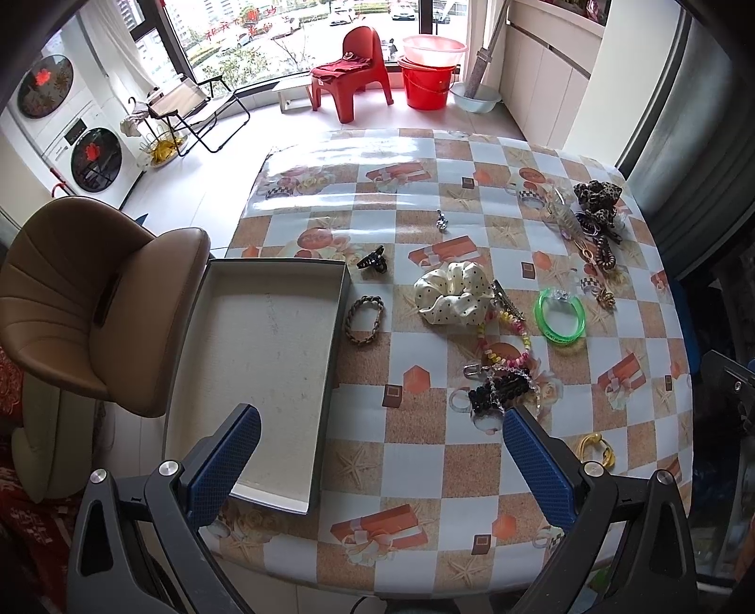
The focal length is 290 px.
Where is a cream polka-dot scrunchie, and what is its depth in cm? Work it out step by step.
Position in the image: (454, 293)
Edges: (414, 293), (492, 293)
Size in pixels = 492 - 414 = 78 px
Physical size ≈ 9.4 cm
Distance = focal length * physical size / size in pixels = 290 * 9.4 / 78 = 34.9 cm
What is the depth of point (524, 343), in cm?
32.8
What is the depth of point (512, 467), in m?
0.277
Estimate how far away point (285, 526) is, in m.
0.263
